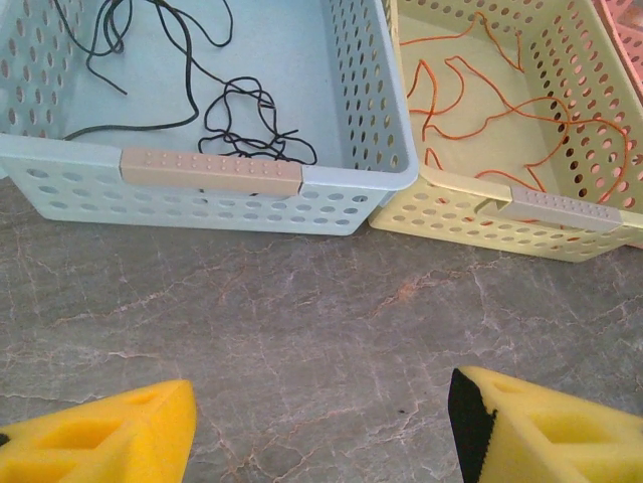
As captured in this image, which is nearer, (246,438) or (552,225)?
(246,438)

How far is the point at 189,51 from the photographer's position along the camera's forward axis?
306mm

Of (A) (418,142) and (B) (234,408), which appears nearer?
(B) (234,408)

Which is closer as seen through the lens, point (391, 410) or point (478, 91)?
point (391, 410)

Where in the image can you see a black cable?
(248, 129)

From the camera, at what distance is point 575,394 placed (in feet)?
0.90

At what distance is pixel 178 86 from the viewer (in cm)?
29.5

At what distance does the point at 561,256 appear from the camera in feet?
1.03

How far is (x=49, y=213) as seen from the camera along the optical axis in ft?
0.72

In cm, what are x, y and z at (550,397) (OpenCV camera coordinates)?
(4.3, 2.9, 7.2)

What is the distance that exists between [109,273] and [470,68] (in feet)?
1.25

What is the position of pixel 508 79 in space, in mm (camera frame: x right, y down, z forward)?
(203, -171, 413)

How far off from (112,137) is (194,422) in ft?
0.75

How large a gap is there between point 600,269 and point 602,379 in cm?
9.8

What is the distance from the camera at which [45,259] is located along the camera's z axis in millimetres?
220

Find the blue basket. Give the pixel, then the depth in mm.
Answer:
(211, 171), 175 mm

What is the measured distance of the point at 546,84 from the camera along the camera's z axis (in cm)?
40.2

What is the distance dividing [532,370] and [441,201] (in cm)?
13.8

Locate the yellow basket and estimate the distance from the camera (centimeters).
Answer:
[559,209], 22.8 centimeters

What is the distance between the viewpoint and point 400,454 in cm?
22.5
